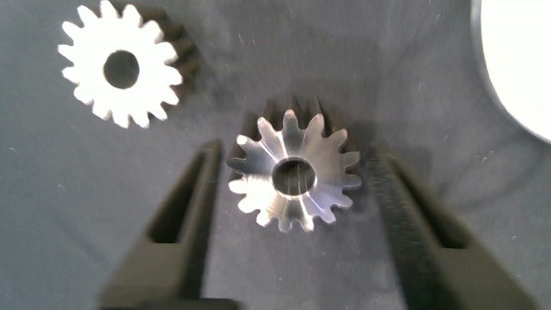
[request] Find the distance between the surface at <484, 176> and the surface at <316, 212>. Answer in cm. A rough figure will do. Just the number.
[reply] 9
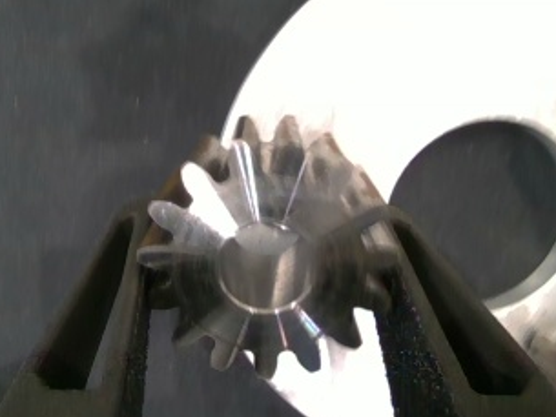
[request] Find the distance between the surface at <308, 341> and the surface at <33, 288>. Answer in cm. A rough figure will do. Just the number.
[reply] 9
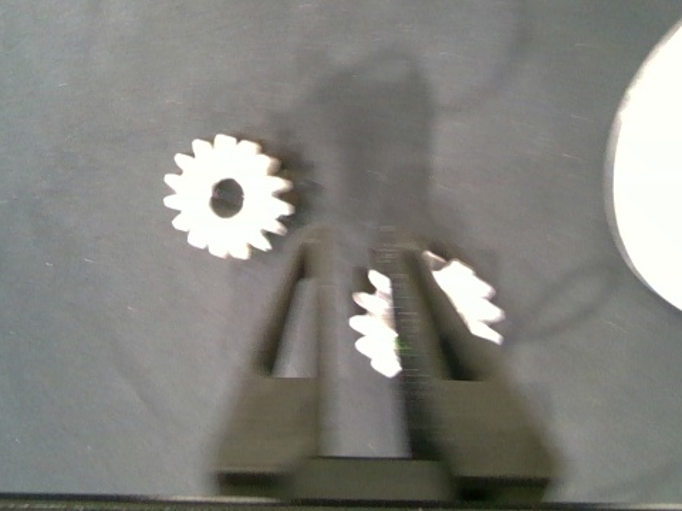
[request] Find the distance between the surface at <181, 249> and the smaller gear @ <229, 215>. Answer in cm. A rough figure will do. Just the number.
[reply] 3
